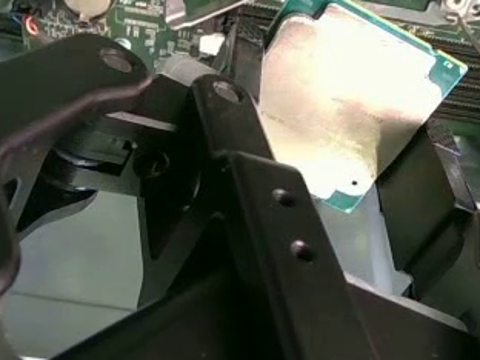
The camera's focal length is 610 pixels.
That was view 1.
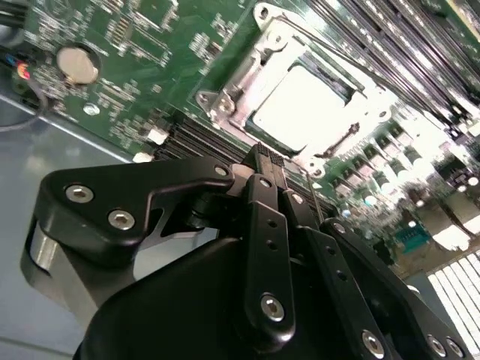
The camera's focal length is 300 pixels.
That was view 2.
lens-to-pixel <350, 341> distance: 66 mm
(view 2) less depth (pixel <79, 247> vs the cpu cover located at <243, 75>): pixel <79, 247>
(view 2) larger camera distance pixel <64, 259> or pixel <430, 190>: pixel <430, 190>
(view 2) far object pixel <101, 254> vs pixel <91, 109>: pixel <91, 109>
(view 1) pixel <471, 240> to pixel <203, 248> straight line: 53 mm
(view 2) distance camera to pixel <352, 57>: 160 mm
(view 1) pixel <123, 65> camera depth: 110 mm
